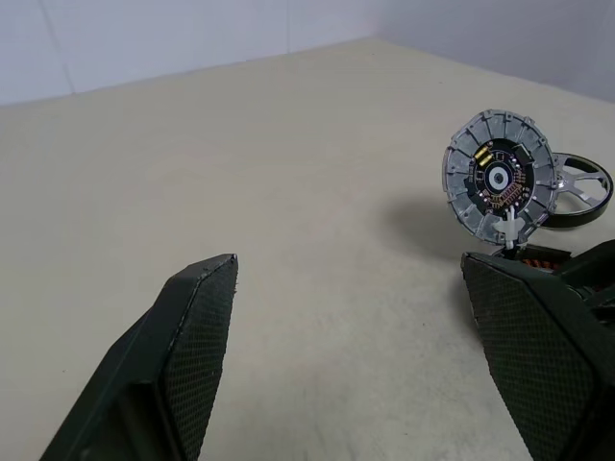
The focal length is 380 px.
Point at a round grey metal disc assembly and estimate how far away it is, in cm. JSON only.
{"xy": [501, 184], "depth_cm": 23.5}
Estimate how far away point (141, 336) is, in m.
0.06
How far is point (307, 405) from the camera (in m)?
0.19
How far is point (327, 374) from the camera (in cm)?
20.0
